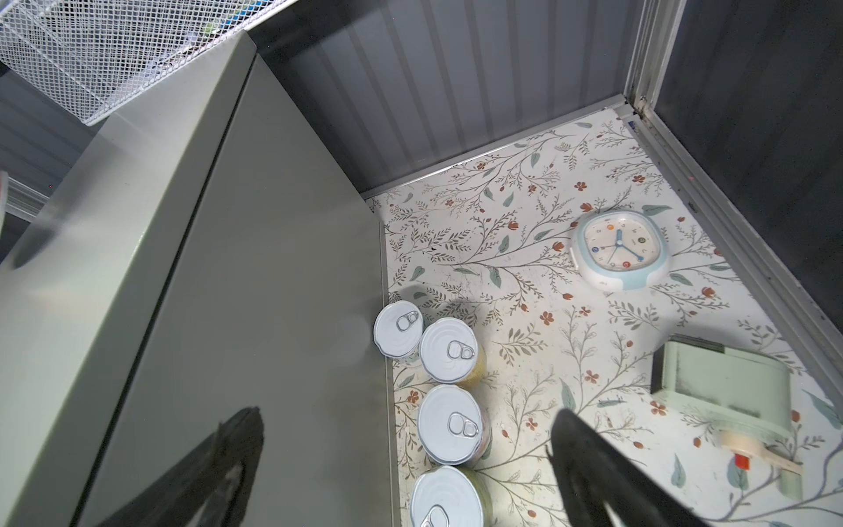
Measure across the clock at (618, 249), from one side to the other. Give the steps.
Real size ≈ 10.1 cm
Edges: (614, 211), (624, 289)
Size in the image = √((624 − 614)² + (289 − 211)²) = 79 px
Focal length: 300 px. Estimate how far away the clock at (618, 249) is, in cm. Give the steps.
Distance = focal length × real size / size in the image = 300 × 10.1 / 79 = 38.4 cm
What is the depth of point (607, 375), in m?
0.343
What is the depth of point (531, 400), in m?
0.360
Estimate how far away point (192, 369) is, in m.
0.175
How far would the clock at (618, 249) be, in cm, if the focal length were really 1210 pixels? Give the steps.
Distance = focal length × real size / size in the image = 1210 × 10.1 / 79 = 154.7 cm
